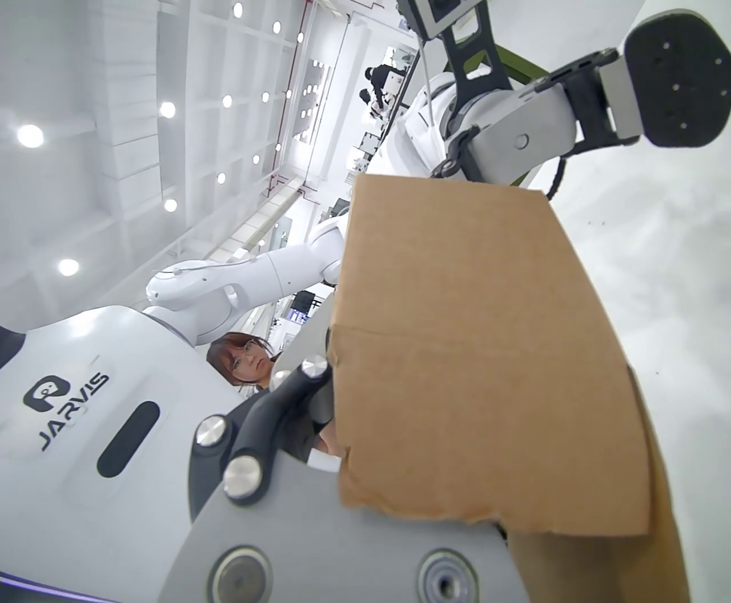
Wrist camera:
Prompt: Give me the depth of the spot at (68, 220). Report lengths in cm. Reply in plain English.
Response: It's about 345.2 cm away.

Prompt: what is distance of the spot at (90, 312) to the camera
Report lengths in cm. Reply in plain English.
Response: Somewhere near 31.1 cm.

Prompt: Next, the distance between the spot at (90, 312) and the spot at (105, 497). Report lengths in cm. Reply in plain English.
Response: Around 21.6 cm, point to point.

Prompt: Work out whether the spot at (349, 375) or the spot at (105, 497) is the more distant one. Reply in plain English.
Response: The spot at (105, 497) sits farther back.

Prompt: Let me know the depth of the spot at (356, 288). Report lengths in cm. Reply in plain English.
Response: Around 7.5 cm.

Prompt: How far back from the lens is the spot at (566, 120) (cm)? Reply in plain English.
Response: Depth: 14.0 cm.

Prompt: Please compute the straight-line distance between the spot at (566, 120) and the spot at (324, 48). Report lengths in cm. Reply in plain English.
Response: My estimate is 774.4 cm.

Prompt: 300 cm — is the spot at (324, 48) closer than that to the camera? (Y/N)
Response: N

